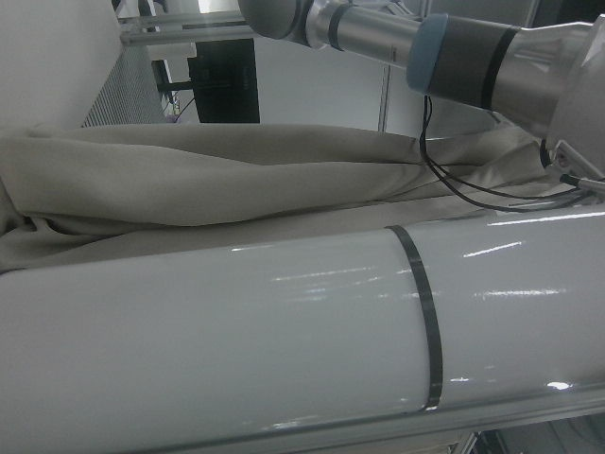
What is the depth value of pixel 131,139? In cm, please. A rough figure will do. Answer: 64 centimeters
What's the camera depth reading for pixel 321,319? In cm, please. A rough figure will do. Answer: 25 centimeters
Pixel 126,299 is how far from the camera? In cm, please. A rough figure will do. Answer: 25 centimeters
